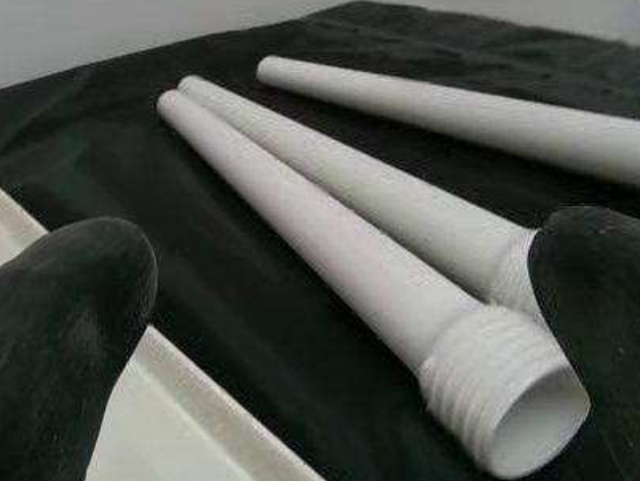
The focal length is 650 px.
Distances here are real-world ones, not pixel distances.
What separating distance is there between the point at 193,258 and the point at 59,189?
0.437 ft

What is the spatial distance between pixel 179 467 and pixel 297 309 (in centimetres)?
9.4

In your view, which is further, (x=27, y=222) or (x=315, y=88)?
(x=315, y=88)

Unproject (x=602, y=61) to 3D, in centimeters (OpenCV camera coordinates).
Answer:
(23.3, -14.8, 53.6)

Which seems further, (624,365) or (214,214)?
(214,214)

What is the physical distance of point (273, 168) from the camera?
0.369m

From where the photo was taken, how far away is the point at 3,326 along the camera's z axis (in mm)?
64

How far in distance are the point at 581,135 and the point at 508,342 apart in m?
0.190

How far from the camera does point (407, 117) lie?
1.469 ft

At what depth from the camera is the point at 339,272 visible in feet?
0.946

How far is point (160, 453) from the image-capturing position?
0.217 m

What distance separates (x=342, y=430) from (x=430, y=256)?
97 millimetres

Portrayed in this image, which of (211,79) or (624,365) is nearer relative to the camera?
(624,365)

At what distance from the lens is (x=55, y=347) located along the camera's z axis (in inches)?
2.60

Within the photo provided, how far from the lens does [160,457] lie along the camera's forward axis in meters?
0.216

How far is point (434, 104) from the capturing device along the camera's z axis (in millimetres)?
428

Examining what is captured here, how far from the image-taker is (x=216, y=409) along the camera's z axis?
0.226m

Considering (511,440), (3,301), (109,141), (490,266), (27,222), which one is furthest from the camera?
(109,141)

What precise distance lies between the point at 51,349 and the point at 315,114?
0.446 meters

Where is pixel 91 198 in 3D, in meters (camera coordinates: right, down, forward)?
(-0.140, -0.026, 0.391)

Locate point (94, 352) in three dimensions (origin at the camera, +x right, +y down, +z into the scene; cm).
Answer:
(-2.7, 1.3, 7.7)

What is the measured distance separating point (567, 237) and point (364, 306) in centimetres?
18.3

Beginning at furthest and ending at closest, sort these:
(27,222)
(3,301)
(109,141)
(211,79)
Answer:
1. (211,79)
2. (109,141)
3. (27,222)
4. (3,301)
